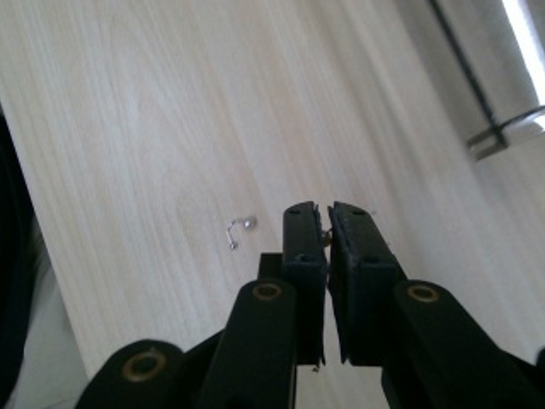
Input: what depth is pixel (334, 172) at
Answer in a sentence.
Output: The depth is 16.8 centimetres.
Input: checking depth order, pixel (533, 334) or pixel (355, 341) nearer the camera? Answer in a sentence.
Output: It looks like pixel (355, 341) is nearer.
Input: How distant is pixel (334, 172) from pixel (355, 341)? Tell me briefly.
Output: Best guess: 10.2 centimetres.
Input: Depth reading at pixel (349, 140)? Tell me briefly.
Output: Roughly 16.8 centimetres from the viewpoint.
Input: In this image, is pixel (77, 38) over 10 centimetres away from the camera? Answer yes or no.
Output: Yes
